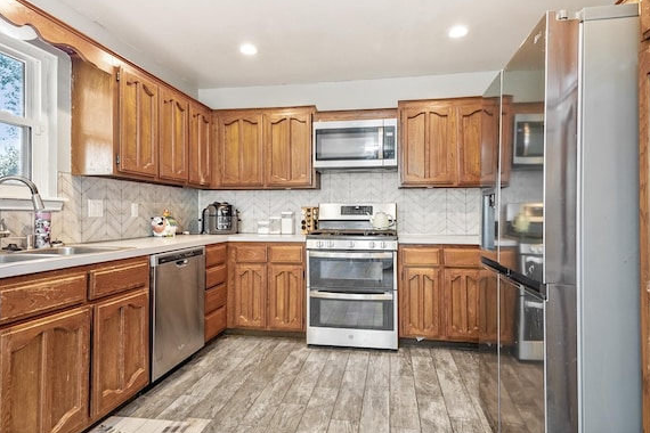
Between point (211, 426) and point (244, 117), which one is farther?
point (244, 117)

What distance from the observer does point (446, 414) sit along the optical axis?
197 cm

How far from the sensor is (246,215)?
3.84 metres

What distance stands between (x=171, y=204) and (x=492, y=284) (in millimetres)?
2904

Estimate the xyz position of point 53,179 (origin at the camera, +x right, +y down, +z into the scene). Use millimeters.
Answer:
(-1741, -238, 2295)

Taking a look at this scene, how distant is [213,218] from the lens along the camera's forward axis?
354cm

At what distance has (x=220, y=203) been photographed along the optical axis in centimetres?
359

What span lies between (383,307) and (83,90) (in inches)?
105

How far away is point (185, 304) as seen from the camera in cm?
255

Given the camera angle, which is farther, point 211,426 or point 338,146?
point 338,146

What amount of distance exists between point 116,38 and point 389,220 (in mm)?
2711

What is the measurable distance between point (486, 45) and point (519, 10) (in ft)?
1.65

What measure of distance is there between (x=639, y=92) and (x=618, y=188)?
0.30m

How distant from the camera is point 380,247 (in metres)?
2.92

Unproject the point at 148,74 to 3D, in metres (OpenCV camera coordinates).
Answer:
(-1.32, -1.07, 2.68)

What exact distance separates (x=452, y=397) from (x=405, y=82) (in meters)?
2.78

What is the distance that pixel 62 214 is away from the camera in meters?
2.32

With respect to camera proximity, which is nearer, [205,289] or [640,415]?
[640,415]

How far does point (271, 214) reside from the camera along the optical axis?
379 cm

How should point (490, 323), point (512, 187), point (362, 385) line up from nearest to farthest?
1. point (512, 187)
2. point (490, 323)
3. point (362, 385)

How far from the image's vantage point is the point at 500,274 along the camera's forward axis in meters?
1.58

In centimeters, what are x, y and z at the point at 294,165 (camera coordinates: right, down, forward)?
(-29, -49, 342)

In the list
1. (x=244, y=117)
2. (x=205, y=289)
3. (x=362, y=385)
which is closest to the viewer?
(x=362, y=385)
